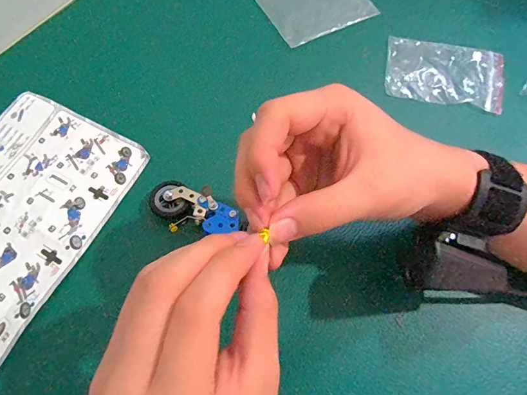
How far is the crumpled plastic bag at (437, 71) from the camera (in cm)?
38.1
